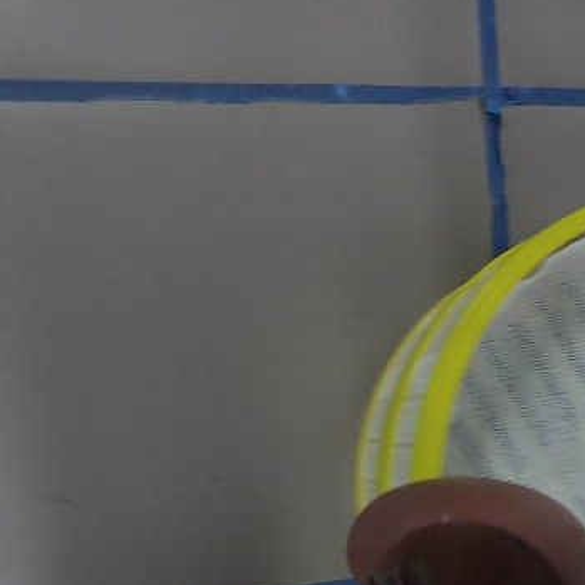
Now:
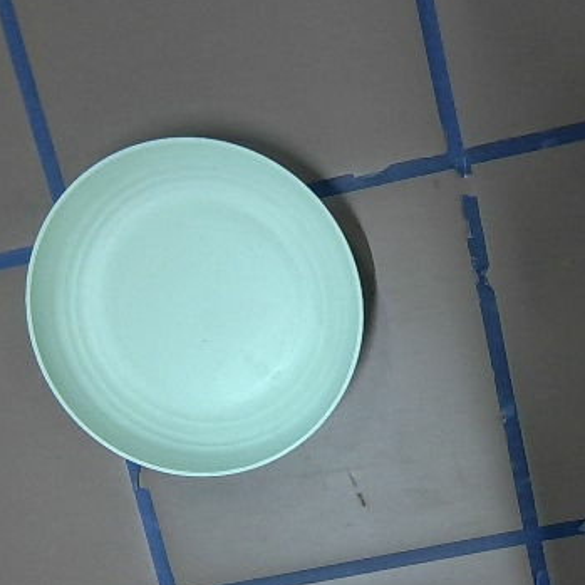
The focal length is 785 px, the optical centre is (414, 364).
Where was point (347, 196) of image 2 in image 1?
out of view
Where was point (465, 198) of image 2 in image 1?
out of view
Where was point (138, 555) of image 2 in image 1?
out of view
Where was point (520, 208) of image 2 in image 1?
out of view
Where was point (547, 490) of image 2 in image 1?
out of view
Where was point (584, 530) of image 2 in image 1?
out of view
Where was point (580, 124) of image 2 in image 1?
out of view
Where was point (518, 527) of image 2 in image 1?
out of view
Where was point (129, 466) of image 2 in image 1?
out of view
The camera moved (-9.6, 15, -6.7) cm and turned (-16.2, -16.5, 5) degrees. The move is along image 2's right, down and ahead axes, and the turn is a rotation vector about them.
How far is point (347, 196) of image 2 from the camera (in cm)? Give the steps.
Match in image 1: out of view, so can't triangulate
Estimated depth ~ 46.4 cm
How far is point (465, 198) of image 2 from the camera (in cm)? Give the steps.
Match in image 1: out of view, so can't triangulate
Estimated depth ~ 46.0 cm
